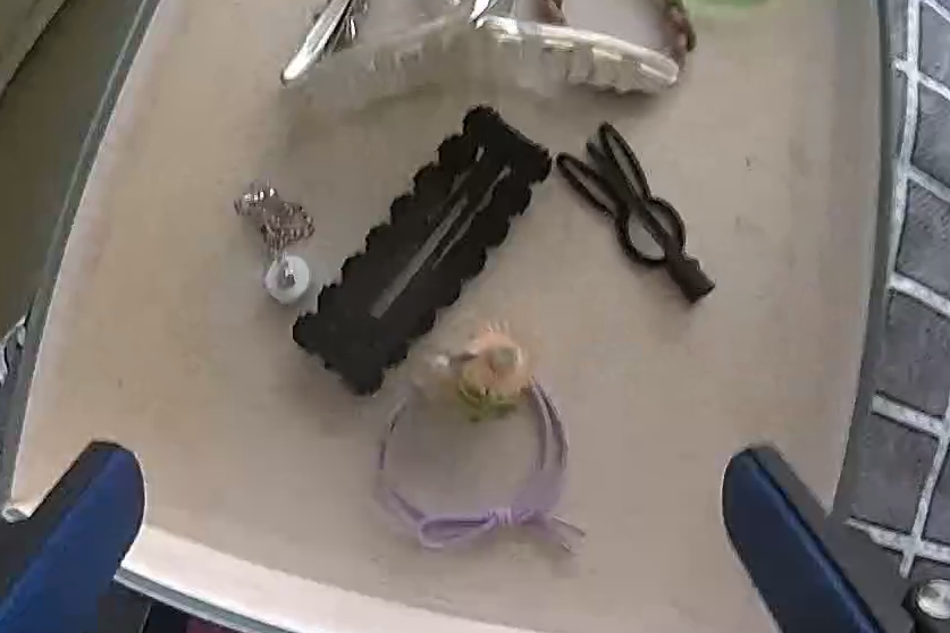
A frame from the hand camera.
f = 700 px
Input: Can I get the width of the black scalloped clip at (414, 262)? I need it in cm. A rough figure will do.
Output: 3 centimeters
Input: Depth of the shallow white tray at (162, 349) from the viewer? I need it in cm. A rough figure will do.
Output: 19 centimeters
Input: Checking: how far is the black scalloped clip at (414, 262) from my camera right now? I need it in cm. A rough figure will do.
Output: 19 centimeters
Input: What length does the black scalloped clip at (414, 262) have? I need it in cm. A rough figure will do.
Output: 8 centimeters
